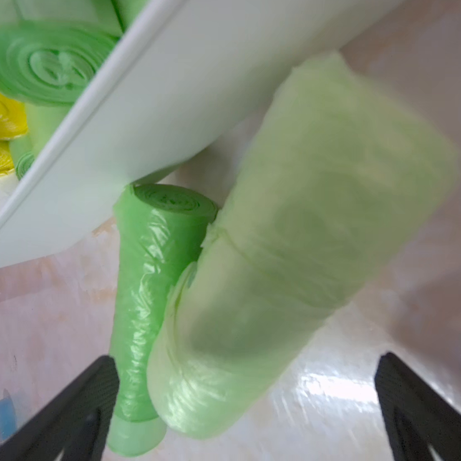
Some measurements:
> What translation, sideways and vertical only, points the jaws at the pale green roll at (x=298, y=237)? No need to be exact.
1 cm to the right and 5 cm up
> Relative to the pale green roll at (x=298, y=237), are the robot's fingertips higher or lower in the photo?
lower
